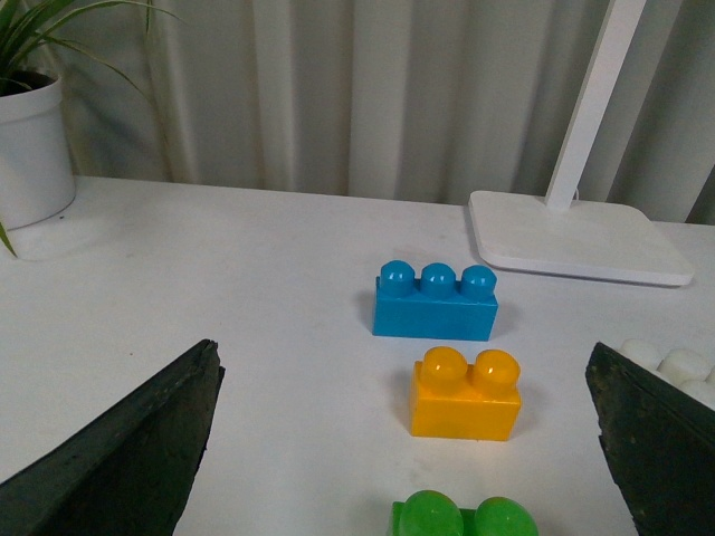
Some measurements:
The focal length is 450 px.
the yellow block from gripper fingertips	19.2cm
